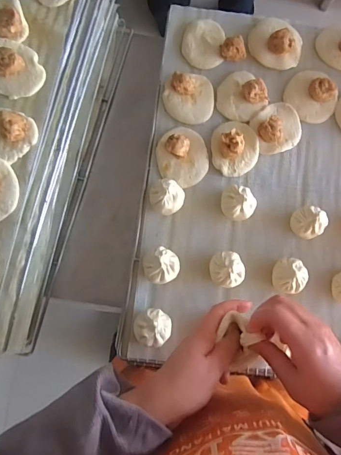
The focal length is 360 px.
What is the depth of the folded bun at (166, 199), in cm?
56.6
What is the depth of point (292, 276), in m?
0.539
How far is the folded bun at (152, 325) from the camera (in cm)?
53.5
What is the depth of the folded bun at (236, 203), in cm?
57.3
